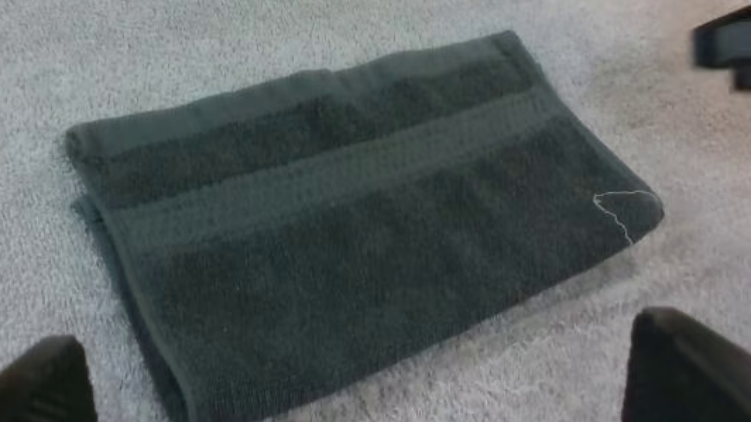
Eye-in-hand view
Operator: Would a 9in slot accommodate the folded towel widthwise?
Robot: yes
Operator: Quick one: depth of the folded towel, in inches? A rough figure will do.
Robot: approximately 16in
